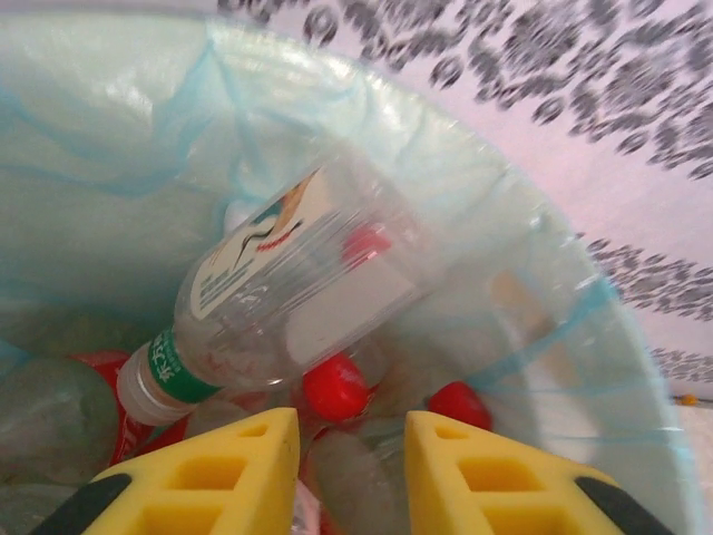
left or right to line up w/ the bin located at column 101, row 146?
Left
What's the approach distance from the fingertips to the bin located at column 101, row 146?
9.9 centimeters
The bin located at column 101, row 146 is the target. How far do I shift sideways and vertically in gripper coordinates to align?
Left by 9.5 centimeters and up by 4.2 centimeters
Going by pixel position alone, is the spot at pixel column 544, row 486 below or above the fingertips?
Below
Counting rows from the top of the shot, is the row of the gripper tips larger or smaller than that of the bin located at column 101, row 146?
Larger
